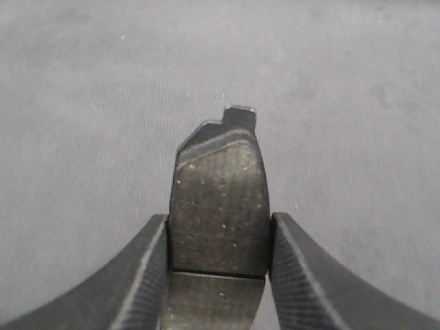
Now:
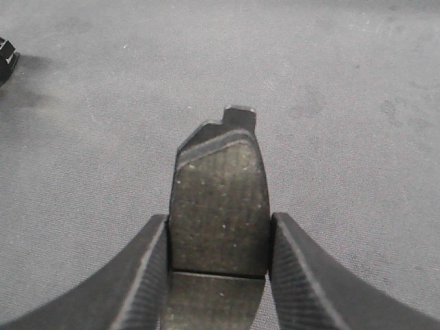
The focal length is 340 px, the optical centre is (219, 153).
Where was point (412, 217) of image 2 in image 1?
[401, 194]
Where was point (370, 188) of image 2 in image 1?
[361, 167]
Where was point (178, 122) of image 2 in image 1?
[176, 108]
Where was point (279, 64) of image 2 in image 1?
[273, 52]
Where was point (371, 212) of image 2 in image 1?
[362, 189]
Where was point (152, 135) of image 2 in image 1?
[151, 121]
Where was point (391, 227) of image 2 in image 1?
[381, 203]
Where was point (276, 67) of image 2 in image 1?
[270, 55]
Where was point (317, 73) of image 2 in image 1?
[311, 60]
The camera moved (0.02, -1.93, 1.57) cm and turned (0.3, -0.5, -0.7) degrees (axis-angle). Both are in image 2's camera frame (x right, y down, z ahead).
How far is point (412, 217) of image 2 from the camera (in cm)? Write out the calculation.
In image 1: (401, 194)
Lens distortion: small
Corrected for the turn = (401, 194) rotated by (-0.3, 0.5, 0.7) degrees = (404, 198)
Shift in y = 198 - 217 = -19 px
Pixels from centre = 198 - 153 = 45 px
Depth = (focal length * move down - pixels from centre * move ahead) / shift = (340 * (-1.93) - 45 * 1.57) / (-19) = (-656.2 - 70.65) / (-19) = -726.85 / (-19) = 38.3 cm
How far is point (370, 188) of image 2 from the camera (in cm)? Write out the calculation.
In image 1: (361, 167)
Lens distortion: small
Corrected for the turn = (361, 167) rotated by (-0.3, 0.5, 0.7) degrees = (364, 171)
Shift in y = 171 - 188 = -17 px
Pixels from centre = 171 - 153 = 18 px
Depth = (focal length * move down - pixels from centre * move ahead) / shift = (340 * (-1.93) - 18 * 1.57) / (-17) = (-656.2 - 28.26) / (-17) = -684.46 / (-17) = 40.3 cm
